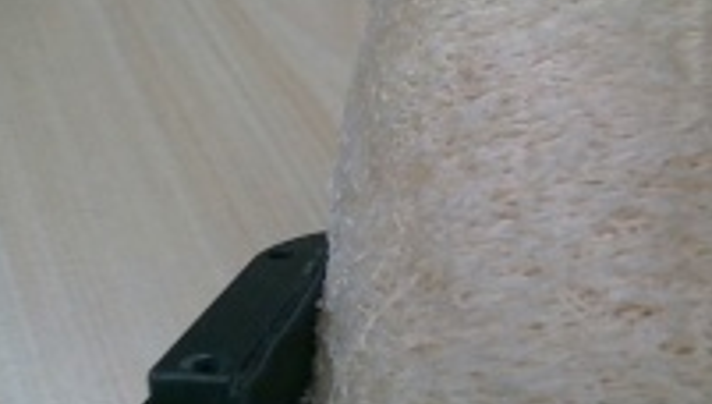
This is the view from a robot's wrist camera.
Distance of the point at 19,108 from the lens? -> Approximately 21.1 centimetres.
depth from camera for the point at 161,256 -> Approximately 18.1 centimetres.
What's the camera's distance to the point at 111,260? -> Approximately 18.3 centimetres.
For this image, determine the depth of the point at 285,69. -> Approximately 20.1 centimetres.
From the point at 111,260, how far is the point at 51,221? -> Approximately 1.9 centimetres.
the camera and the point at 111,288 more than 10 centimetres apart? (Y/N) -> Y.
